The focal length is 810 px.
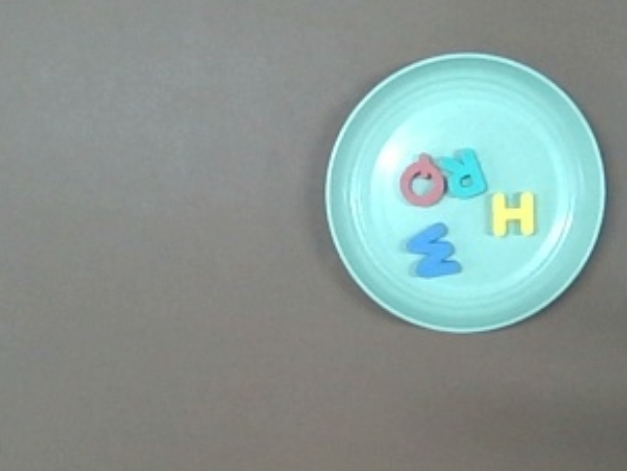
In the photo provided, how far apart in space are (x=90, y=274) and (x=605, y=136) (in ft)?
1.336

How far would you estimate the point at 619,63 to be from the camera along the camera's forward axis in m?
0.584

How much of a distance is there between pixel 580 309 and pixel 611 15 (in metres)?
0.217

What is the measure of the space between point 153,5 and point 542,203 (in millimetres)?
328

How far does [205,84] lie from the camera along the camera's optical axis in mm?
625

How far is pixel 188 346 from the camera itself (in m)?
0.638

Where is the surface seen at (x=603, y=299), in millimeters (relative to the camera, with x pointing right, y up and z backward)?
(218, -48, -594)

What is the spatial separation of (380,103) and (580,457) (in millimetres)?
310

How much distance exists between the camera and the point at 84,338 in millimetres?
649

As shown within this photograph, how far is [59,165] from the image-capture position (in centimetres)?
64.3

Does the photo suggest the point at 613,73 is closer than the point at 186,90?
Yes

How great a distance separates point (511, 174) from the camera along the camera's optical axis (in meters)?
0.594

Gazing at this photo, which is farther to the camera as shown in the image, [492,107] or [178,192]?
[178,192]

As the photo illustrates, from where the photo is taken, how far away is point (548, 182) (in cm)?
58.9

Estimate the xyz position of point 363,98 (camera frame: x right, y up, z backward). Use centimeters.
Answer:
(3.8, 10.0, -60.3)

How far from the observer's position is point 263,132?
0.621 m

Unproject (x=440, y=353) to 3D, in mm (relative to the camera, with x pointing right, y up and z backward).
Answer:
(98, -91, -613)

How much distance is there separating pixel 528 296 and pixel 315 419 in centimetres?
19.0

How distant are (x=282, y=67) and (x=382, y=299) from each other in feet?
0.620

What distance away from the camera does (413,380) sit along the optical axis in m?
0.617

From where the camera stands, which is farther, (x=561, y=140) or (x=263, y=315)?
(x=263, y=315)
